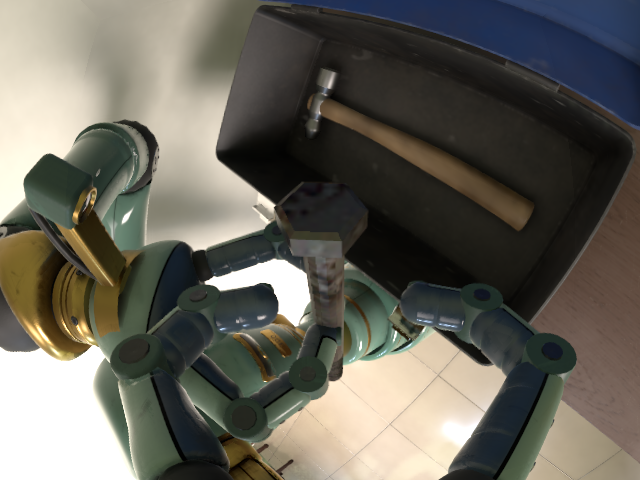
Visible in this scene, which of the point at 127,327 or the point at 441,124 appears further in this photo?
the point at 441,124

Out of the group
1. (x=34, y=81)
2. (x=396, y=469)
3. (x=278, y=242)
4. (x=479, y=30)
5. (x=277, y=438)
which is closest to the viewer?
(x=278, y=242)

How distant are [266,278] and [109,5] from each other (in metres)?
0.92

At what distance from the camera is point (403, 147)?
339 mm

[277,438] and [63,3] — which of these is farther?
[277,438]

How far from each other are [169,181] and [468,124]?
0.56 meters

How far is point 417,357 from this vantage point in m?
1.31

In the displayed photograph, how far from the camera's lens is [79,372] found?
661 millimetres

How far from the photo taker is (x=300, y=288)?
133.6cm

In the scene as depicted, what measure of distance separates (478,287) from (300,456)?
8.454 feet

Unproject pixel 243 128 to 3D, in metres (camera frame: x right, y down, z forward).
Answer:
(-0.103, -0.150, 0.412)

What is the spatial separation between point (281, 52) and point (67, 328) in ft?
1.30

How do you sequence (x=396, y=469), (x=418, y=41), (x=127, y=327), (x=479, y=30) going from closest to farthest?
(x=127, y=327) → (x=479, y=30) → (x=418, y=41) → (x=396, y=469)

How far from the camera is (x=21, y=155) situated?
1.144 feet

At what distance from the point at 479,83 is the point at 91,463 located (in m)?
1.67

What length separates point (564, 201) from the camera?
25.8 cm

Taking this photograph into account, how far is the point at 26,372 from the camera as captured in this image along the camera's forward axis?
20.40 inches

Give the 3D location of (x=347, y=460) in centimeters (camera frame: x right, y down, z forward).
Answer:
(17.5, 140.6, 174.1)

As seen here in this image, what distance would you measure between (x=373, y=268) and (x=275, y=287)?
921 mm

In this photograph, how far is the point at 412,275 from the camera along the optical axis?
0.31 m

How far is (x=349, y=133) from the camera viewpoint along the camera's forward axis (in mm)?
407

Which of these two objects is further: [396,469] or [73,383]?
[396,469]

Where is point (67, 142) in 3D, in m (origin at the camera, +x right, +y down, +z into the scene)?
(-0.415, -0.160, 0.405)
